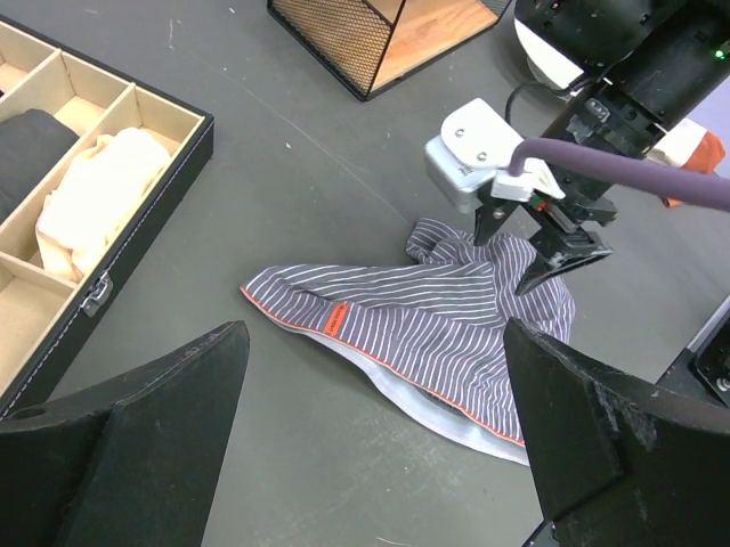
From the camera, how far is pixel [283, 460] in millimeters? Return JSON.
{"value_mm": 318}

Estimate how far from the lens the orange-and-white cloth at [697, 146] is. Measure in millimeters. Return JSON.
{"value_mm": 564}

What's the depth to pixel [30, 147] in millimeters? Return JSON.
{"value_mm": 302}

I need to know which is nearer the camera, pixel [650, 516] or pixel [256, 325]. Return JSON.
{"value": "pixel [650, 516]"}

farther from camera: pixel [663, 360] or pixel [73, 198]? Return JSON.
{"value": "pixel [663, 360]"}

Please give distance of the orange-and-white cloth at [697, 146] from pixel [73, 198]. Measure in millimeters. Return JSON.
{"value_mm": 682}

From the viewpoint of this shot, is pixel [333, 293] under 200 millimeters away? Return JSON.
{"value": false}

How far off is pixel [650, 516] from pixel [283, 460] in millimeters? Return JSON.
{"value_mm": 286}

